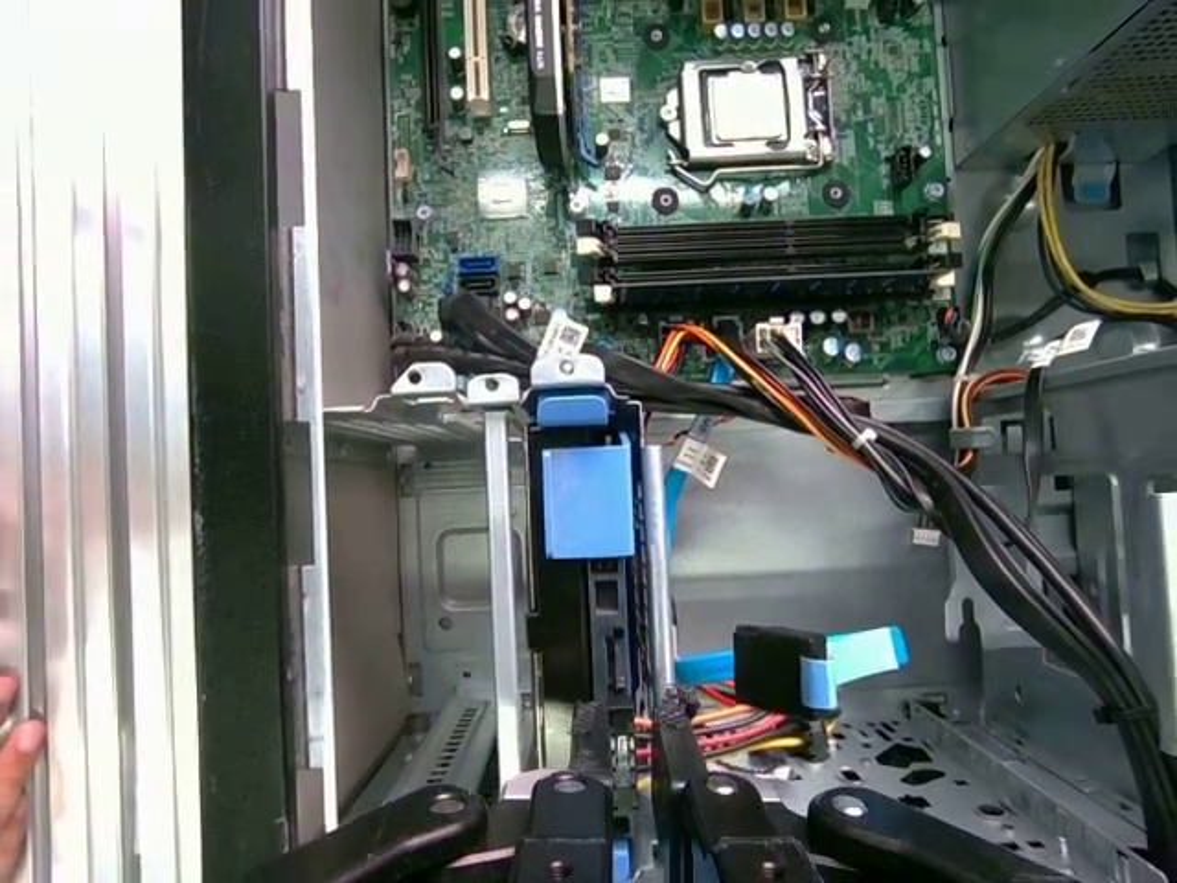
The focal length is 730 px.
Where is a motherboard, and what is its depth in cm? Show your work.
Location: (635, 166)
Endpoints: (392, 187), (948, 187)
Size in pixels = 948 - 392 = 556 px
True size ≈ 24.3 cm
Depth = focal length × true size / size in pixels = 730 × 24.3 / 556 = 31.9 cm
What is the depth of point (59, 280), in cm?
33.5
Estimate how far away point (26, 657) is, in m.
0.330
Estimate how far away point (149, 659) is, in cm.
33.0
